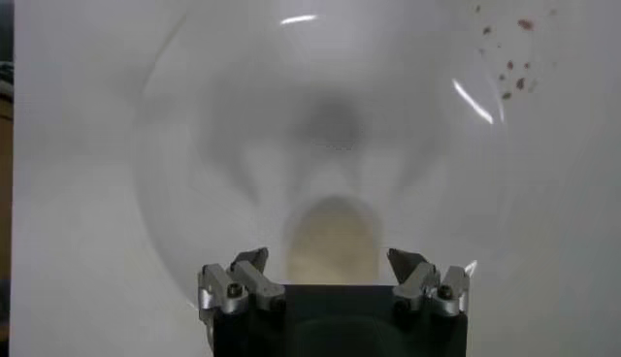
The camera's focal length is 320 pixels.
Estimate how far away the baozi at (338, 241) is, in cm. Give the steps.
Physical size: about 7.7 cm
Edges: (290, 241), (375, 241)
Size in the image = 375 - 290 = 85 px
Depth = focal length * physical size / size in the image = 320 * 7.7 / 85 = 29.0 cm
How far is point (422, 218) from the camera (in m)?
0.29
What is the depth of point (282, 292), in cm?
14.8
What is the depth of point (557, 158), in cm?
31.0
